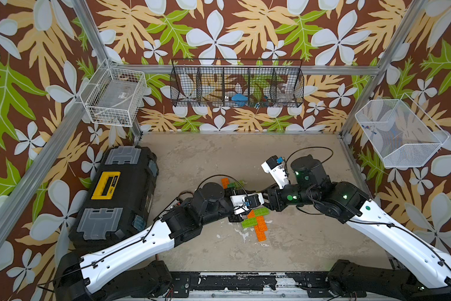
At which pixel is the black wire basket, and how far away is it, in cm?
(267, 83), 98.8 cm
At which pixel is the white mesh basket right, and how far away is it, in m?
(393, 127), 0.894 m
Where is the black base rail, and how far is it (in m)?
(317, 284), 0.755 m
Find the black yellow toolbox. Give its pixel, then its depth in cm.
(116, 208), 75.1 cm
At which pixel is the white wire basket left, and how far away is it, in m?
(112, 97), 0.867 m
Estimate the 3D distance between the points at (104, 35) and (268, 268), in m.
1.103
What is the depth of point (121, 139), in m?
1.103
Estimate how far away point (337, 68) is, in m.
0.966
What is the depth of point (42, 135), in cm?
62.8
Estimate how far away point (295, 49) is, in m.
0.895
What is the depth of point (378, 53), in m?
0.915
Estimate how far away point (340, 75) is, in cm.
99.7
